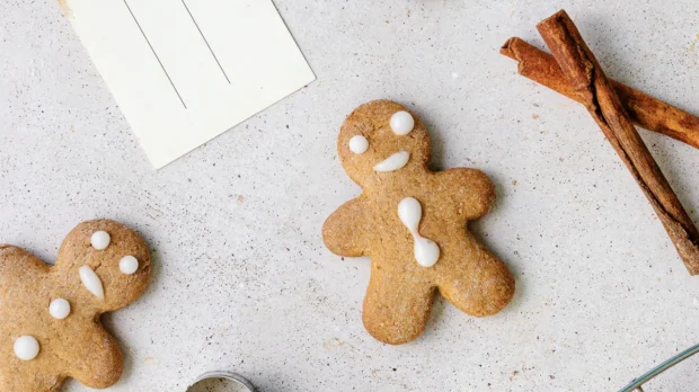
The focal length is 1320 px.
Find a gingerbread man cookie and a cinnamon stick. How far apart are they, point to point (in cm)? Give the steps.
Gingerbread man cookie: at (412, 226), depth ≈ 35.0 cm
Cinnamon stick: at (624, 135), depth ≈ 34.8 cm
Gap in the image plane ≈ 6.1 cm
Depth gap = 35.0 − 34.8 = 0.2 cm
Distance = √(gap in the image plane² + depth gap²) = √(6.1² + 0.2²) = 6.1 cm
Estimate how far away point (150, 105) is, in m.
0.365
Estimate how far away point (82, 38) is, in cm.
36.6
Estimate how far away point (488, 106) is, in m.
0.361
